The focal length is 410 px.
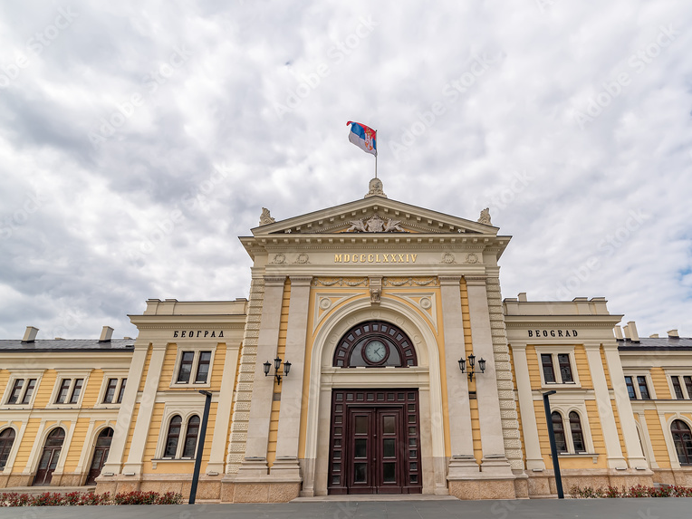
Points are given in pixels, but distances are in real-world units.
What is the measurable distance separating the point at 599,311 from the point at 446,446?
12.8 meters

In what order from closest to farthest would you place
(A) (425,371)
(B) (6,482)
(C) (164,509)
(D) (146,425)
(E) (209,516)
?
(E) (209,516) → (C) (164,509) → (A) (425,371) → (D) (146,425) → (B) (6,482)

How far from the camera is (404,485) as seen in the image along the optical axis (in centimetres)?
1747

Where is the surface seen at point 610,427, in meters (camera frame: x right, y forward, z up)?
(13.75, 20.47, -8.78)

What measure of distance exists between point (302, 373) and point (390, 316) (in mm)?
4940

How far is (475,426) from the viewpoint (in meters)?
17.6

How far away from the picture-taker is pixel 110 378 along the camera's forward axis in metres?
31.7

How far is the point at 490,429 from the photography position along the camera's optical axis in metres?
17.3

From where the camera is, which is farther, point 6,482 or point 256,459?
point 6,482

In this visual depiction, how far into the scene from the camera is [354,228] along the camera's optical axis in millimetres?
20968

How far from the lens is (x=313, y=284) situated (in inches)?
813

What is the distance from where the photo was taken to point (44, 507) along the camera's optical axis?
17149mm

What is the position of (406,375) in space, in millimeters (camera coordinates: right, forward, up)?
(2850, 18960, -5382)

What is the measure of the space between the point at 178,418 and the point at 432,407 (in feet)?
46.0

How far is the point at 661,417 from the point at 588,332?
11726 millimetres

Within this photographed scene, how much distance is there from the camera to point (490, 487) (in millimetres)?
16151

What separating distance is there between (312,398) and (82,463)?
20.6 m

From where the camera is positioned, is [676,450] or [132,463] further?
[676,450]

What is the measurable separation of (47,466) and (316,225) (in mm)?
26134

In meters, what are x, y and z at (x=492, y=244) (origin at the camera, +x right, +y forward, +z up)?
(7.62, 20.68, 0.77)

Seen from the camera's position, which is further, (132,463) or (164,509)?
(132,463)

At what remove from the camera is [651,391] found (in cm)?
2787

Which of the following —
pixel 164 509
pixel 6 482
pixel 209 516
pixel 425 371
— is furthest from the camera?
pixel 6 482
